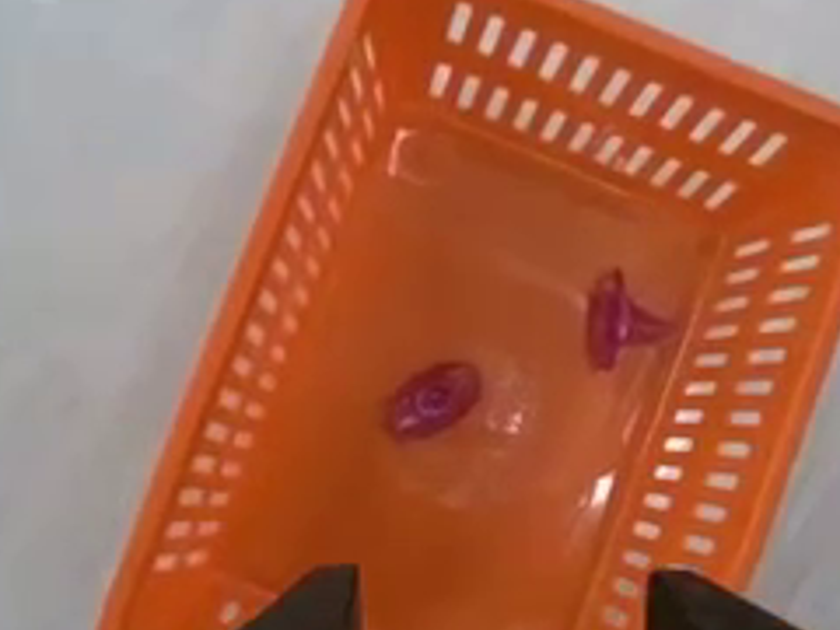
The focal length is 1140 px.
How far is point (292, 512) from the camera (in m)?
0.27
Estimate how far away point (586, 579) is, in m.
0.27
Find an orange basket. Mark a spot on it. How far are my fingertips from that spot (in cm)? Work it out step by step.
Where the fingertips would meet: at (510, 619), depth: about 11.0 cm
Orange basket: at (498, 446), depth: about 27.1 cm
Forward = object depth - fingertip depth = 27.1 - 11.0 = 16.1 cm
Right of the fingertips: about 1.2 cm
Down from the fingertips: about -1.3 cm
Total distance = sqrt(forward^2 + right^2 + down^2) = sqrt(16.1^2 + 1.2^2 + (-1.3)^2) = 16.2 cm
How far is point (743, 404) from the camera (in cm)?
23.9
